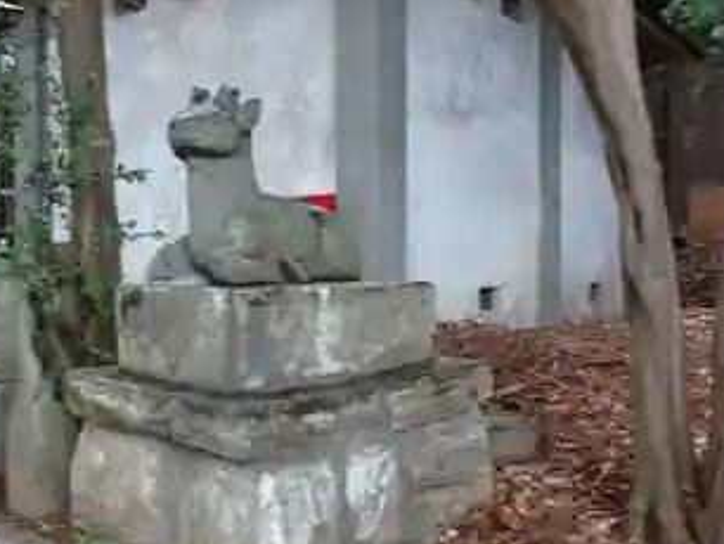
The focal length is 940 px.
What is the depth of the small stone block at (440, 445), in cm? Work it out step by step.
Edges: (404, 459), (489, 444)
True size ≈ 31.2 cm
Size in pixels = √((489 − 404)² + (459 − 444)²) = 86 px
Depth = focal length × true size / size in pixels = 940 × 31.2 / 86 = 341.0 cm
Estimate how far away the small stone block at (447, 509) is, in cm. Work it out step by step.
Edges: (413, 517), (490, 499)
True size ≈ 28.8 cm
Size in pixels = √((490 − 413)² + (517 − 499)²) = 79 px
Depth = focal length × true size / size in pixels = 940 × 28.8 / 79 = 342.7 cm
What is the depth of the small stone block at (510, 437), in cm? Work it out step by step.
Edges: (487, 434), (541, 434)
True size ≈ 22.3 cm
Size in pixels = 541 − 487 = 54 px
Depth = focal length × true size / size in pixels = 940 × 22.3 / 54 = 388.2 cm
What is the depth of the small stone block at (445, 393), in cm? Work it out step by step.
Edges: (386, 404), (491, 374)
True size ≈ 39.6 cm
Size in pixels = √((491 − 386)² + (404 − 374)²) = 109 px
Depth = focal length × true size / size in pixels = 940 × 39.6 / 109 = 341.5 cm
